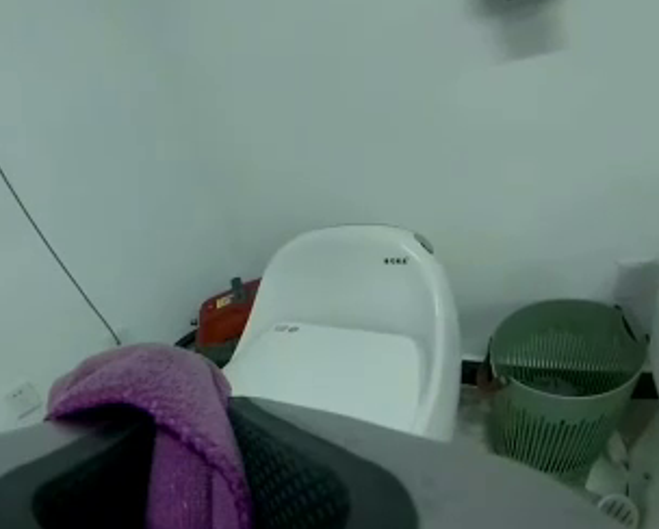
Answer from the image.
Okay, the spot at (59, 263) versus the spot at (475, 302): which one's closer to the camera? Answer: the spot at (59, 263)
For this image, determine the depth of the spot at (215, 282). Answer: approx. 123.7 centimeters
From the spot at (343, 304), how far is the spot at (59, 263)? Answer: approx. 77.2 centimeters
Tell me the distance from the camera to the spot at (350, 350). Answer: approx. 62.7 centimeters
